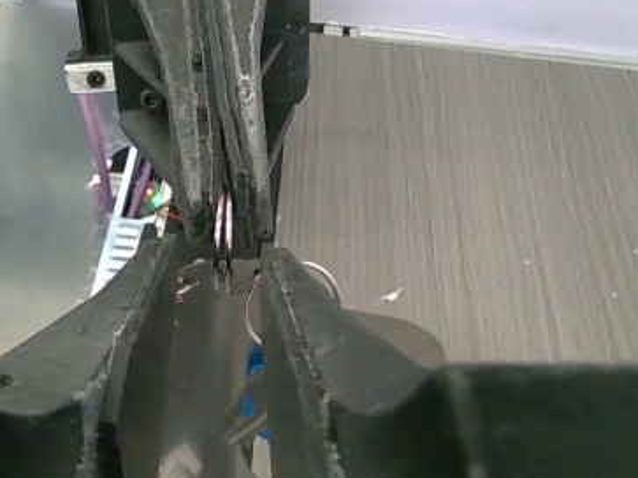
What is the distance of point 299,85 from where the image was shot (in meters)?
0.217

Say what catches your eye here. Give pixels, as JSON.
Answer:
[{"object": "keyring", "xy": [222, 227]}, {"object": "blue tag", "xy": [255, 362]}]

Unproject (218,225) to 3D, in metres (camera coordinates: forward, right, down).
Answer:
(0.148, -0.022, -0.003)

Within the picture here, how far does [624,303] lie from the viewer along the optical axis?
0.606m

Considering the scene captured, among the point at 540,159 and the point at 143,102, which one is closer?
the point at 143,102

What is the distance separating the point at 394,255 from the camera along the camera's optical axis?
59.9 cm

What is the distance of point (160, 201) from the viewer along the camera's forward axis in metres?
0.593

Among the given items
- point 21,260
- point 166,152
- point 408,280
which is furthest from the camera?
point 408,280

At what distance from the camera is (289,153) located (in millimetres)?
646

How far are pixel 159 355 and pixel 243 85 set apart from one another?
0.209 ft

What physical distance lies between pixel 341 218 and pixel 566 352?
0.672 feet

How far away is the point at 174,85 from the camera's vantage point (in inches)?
5.97

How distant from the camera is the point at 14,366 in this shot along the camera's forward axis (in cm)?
7.8

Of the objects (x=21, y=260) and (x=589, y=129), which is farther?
(x=589, y=129)

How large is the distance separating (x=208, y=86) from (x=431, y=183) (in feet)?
1.677

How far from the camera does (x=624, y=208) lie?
2.178 ft

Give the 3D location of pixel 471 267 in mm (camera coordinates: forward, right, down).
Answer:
(604, 126, 23)

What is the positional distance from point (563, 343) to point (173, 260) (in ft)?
1.607
